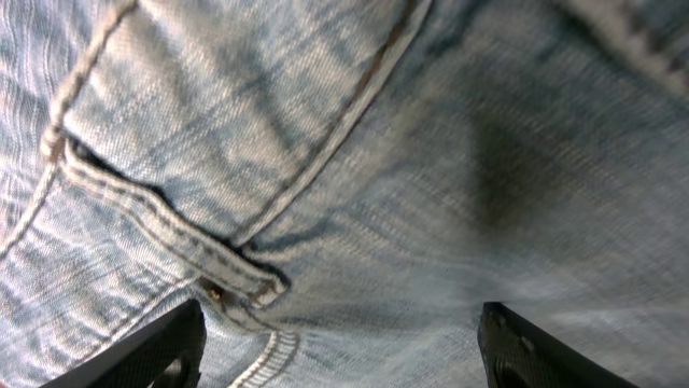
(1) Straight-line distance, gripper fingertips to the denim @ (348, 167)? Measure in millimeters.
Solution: ~46 mm
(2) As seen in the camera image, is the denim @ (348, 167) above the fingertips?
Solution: yes
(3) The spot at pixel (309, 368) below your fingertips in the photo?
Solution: yes
